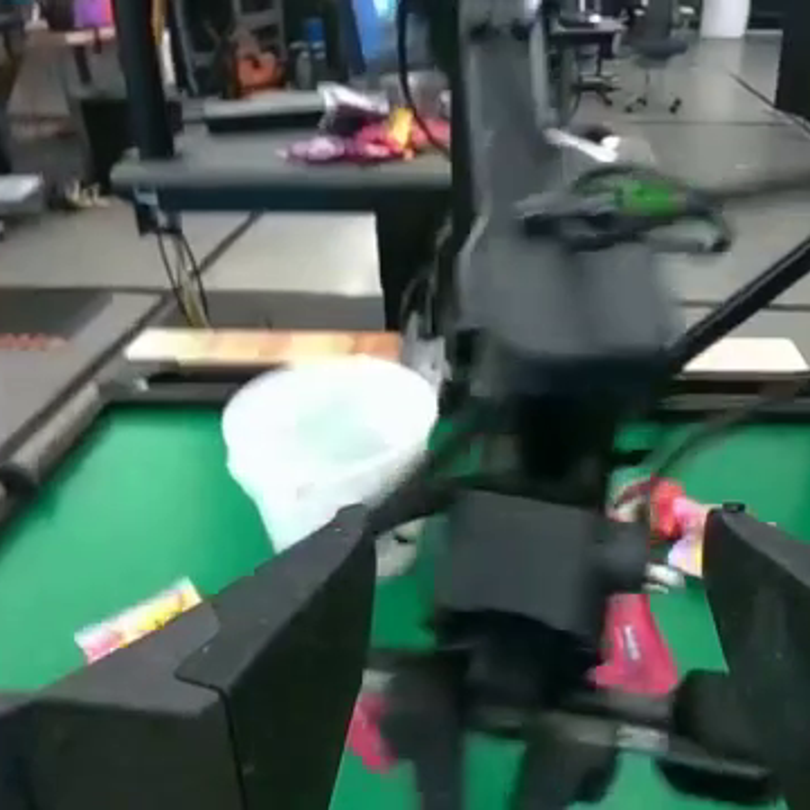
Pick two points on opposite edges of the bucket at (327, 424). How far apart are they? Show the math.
Real size: about 14.9 cm
Edges: (237, 481), (426, 381)
Apparent size = sqrt((426 - 237)^2 + (481 - 381)^2) = 214 px
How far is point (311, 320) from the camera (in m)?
2.85
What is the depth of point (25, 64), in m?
4.39
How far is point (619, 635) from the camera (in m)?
0.47
